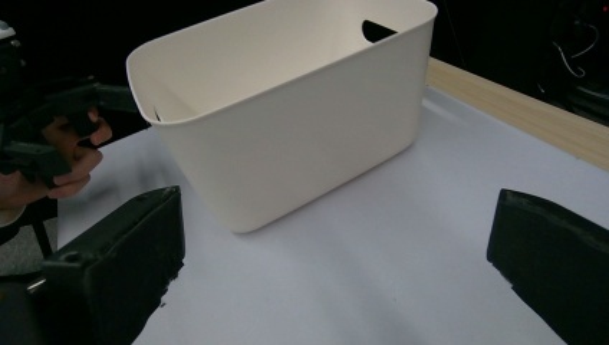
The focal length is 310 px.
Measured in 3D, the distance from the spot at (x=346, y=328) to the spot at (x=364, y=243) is 3 in.
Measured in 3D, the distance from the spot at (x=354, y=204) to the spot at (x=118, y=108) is 10 in.
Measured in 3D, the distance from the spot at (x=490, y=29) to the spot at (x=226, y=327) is 55 in.
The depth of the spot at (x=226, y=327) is 10 in.
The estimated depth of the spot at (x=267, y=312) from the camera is 10 in.
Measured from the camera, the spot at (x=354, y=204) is 13 in away.
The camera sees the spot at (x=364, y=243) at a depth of 11 in.
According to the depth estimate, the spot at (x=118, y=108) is 12 in from the camera.
